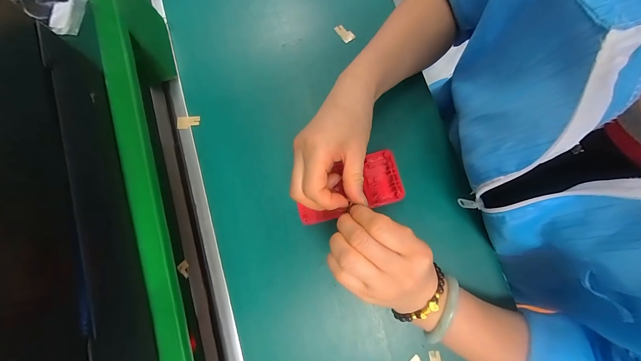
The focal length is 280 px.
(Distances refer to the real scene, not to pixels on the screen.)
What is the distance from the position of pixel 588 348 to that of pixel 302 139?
30.5cm

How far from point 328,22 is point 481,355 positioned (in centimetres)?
49.6

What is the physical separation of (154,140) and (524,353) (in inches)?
17.93

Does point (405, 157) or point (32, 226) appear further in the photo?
point (405, 157)

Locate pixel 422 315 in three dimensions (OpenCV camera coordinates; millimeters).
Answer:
(89, 117, 239)

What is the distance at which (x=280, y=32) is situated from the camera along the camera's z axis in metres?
0.474

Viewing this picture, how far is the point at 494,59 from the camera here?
0.247 meters

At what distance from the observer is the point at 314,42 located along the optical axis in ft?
1.621

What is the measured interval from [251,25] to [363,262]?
1.414ft

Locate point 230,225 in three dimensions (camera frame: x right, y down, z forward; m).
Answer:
(-0.193, 0.096, 0.595)

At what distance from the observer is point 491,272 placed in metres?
0.313

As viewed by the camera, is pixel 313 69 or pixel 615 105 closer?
pixel 615 105

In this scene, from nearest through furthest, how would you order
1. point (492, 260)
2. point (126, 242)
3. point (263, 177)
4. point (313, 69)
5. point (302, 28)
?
point (126, 242) < point (492, 260) < point (302, 28) < point (313, 69) < point (263, 177)

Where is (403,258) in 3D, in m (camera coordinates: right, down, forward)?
(0.061, 0.057, 0.202)

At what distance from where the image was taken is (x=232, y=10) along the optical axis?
1.411 feet

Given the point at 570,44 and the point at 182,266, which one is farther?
the point at 182,266

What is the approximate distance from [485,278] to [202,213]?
1.101ft

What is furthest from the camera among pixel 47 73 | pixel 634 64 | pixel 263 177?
pixel 263 177

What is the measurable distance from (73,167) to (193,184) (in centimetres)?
12.7

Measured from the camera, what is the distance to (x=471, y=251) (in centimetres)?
32.4

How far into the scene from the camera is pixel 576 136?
172 mm

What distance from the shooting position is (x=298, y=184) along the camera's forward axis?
0.241 m

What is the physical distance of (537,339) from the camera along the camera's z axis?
0.828ft
